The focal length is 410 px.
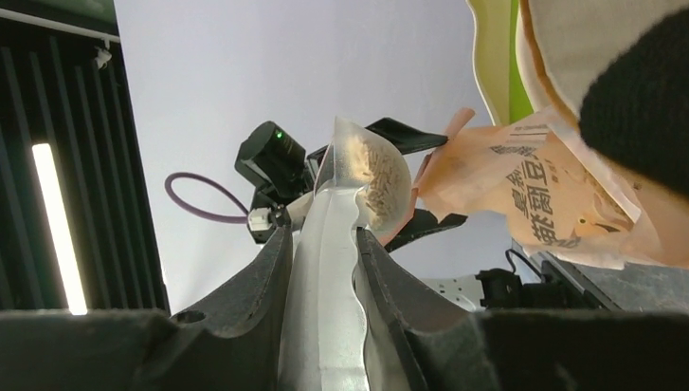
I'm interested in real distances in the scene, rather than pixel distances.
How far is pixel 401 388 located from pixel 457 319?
0.64 inches

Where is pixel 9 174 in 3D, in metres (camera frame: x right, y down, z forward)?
(-1.552, -0.099, 1.818)

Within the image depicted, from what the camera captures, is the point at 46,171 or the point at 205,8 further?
the point at 46,171

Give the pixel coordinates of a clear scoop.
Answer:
(323, 321)

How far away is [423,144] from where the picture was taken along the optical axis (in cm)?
37.3

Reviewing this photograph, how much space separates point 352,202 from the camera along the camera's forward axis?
0.567 ft

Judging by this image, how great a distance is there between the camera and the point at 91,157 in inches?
91.52

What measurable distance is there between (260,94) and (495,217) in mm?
640

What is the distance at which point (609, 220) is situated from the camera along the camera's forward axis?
260 millimetres

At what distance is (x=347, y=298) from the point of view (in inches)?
5.23

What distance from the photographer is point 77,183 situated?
2217 millimetres

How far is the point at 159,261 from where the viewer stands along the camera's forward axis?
1106mm

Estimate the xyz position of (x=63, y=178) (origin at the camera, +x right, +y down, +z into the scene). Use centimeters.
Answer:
(-151.3, -8.9, 212.9)

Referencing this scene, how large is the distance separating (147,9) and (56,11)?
56.92 inches

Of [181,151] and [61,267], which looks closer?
[181,151]

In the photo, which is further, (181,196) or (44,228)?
(44,228)

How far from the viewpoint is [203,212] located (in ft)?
3.40

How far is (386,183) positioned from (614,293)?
51.6 centimetres
